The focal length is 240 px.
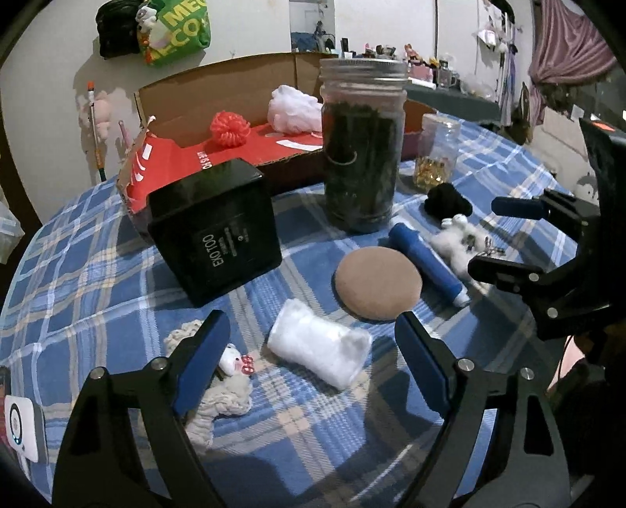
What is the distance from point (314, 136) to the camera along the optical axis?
0.335 m

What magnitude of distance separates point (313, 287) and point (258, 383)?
0.068 metres

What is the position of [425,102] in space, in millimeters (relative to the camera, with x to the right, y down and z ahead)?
(492, -632, 816)

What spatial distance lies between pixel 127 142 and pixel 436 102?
1.472 metres

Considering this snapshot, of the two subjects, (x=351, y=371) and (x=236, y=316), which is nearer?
(x=351, y=371)

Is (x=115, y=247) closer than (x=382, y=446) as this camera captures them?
No

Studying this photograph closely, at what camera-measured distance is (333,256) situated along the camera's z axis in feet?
0.550

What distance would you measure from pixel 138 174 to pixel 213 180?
16.5cm

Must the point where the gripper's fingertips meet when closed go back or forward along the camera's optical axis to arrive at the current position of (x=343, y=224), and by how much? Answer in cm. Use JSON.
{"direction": "forward", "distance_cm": 5.5}

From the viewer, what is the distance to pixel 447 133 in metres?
0.180

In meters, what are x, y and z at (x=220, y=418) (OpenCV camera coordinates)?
(-0.044, 0.083, 0.091)

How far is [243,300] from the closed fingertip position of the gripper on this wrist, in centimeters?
4.3

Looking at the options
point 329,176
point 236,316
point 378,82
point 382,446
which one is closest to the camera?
point 382,446

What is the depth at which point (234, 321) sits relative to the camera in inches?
5.22

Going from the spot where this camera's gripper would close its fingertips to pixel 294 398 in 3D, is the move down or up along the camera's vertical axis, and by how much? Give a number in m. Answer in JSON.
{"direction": "down", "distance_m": 0.037}

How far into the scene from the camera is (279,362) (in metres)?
0.115

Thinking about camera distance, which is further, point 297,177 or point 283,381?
point 297,177

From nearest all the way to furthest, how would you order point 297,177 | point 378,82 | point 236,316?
point 378,82 < point 236,316 < point 297,177

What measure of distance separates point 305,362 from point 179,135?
40.8cm

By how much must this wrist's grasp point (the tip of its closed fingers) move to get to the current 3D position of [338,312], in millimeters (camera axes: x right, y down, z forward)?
(16, 2, 5)

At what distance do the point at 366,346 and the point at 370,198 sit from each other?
101 millimetres

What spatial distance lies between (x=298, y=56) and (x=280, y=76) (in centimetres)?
5.5

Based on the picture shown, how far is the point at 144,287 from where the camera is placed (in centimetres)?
14.6

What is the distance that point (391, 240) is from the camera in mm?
167

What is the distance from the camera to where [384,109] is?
0.120 metres

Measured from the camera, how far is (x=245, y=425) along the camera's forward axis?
90mm

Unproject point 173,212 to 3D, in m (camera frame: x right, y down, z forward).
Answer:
(-0.065, -0.018, 0.101)
